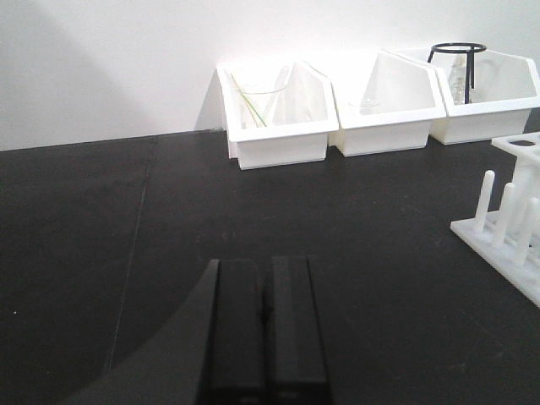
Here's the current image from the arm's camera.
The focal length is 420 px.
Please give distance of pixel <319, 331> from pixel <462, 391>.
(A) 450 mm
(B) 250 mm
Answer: B
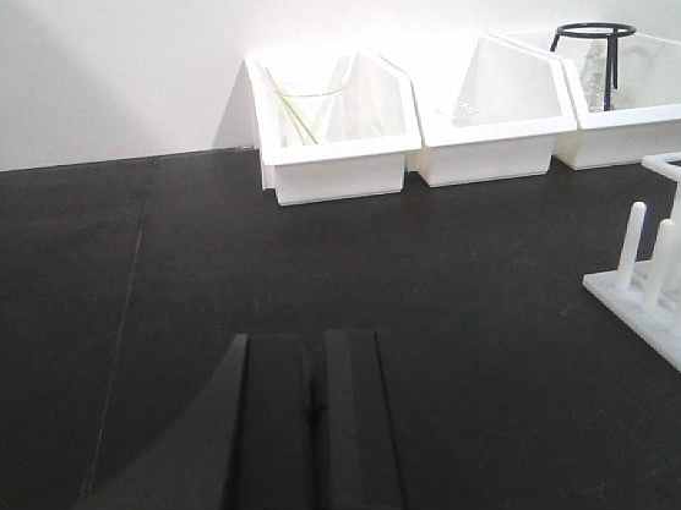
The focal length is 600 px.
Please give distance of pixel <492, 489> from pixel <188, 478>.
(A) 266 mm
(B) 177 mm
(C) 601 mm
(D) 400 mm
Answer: A
